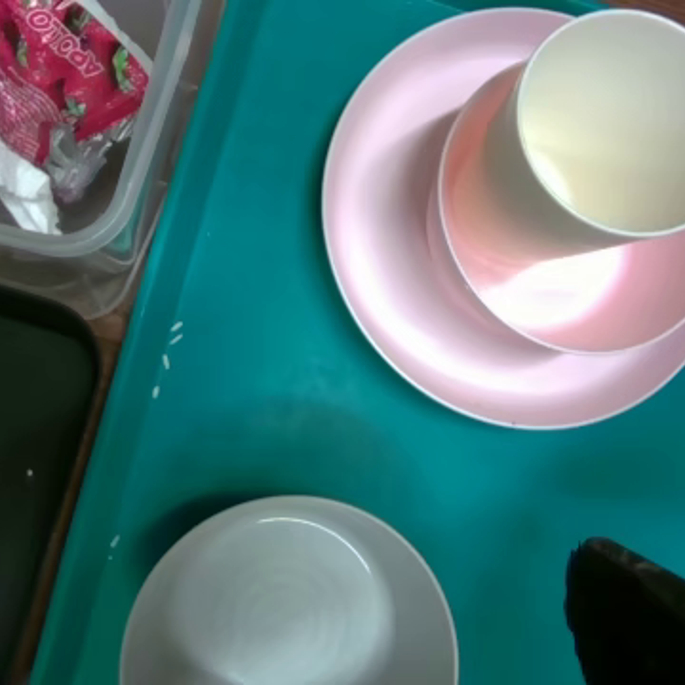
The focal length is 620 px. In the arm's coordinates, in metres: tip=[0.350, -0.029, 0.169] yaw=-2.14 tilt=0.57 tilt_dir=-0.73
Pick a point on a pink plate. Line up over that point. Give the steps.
Pink plate: pixel (512, 383)
Going straight down, the gripper lands at: (231, 462)
Offset right in the image ~ 0.123 m
Offset up in the image ~ 0.036 m
Image right, in the arm's axes = (cos(yaw), sin(yaw)) = (cos(-2.14), sin(-2.14)) = (-0.539, -0.842)
Image up, in the arm's axes = (-sin(yaw), cos(yaw)) = (0.842, -0.539)
Move = offset right * image right + offset up * image up = 0.123 * (-0.539, -0.842) + 0.036 * (0.842, -0.539) = (-0.036, -0.123) m
Goal = tip + move = (0.350, -0.029) + (-0.036, -0.123) = (0.314, -0.152) m
Length of the move = sqrt((-0.036)**2 + (-0.123)**2) = 0.128 m
Already lined up (within 0.02 m)? 0.128 >= 0.02, so no
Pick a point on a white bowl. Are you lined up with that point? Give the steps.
White bowl: pixel (293, 596)
Going straight down, the gripper lands at: (231, 462)
Offset right in the image ~ 0.028 m
Offset up in the image ~ -0.056 m
Image right, in the arm's axes = (cos(yaw), sin(yaw)) = (cos(-2.14), sin(-2.14)) = (-0.539, -0.842)
Image up, in the arm's axes = (-sin(yaw), cos(yaw)) = (0.842, -0.539)
Move = offset right * image right + offset up * image up = 0.028 * (-0.539, -0.842) + (-0.056) * (0.842, -0.539) = (-0.062, 0.007) m
Goal = tip + move = (0.350, -0.029) + (-0.062, 0.007) = (0.288, -0.022) m
Length of the move = sqrt((-0.062)**2 + 0.007**2) = 0.062 m
Lined up (within 0.02 m)? 0.062 >= 0.02, so no
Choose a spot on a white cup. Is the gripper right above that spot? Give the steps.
White cup: pixel (619, 130)
Going straight down, the gripper lands at: (231, 462)
Offset right in the image ~ 0.136 m
Offset up in the image ~ 0.126 m
Image right, in the arm's axes = (cos(yaw), sin(yaw)) = (cos(-2.14), sin(-2.14)) = (-0.539, -0.842)
Image up, in the arm's axes = (-sin(yaw), cos(yaw)) = (0.842, -0.539)
Move = offset right * image right + offset up * image up = 0.136 * (-0.539, -0.842) + 0.126 * (0.842, -0.539) = (0.033, -0.182) m
Goal = tip + move = (0.350, -0.029) + (0.033, -0.182) = (0.383, -0.211) m
Length of the move = sqrt(0.033**2 + (-0.182)**2) = 0.185 m
Lined up (within 0.02 m)? 0.185 >= 0.02, so no
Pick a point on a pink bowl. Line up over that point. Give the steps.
Pink bowl: pixel (598, 303)
Going straight down, the gripper lands at: (231, 462)
Offset right in the image ~ 0.164 m
Offset up in the image ~ 0.073 m
Image right, in the arm's axes = (cos(yaw), sin(yaw)) = (cos(-2.14), sin(-2.14)) = (-0.539, -0.842)
Image up, in the arm's axes = (-sin(yaw), cos(yaw)) = (0.842, -0.539)
Move = offset right * image right + offset up * image up = 0.164 * (-0.539, -0.842) + 0.073 * (0.842, -0.539) = (-0.027, -0.177) m
Goal = tip + move = (0.350, -0.029) + (-0.027, -0.177) = (0.323, -0.206) m
Length of the move = sqrt((-0.027)**2 + (-0.177)**2) = 0.179 m
Already lined up (within 0.02 m)? 0.179 >= 0.02, so no
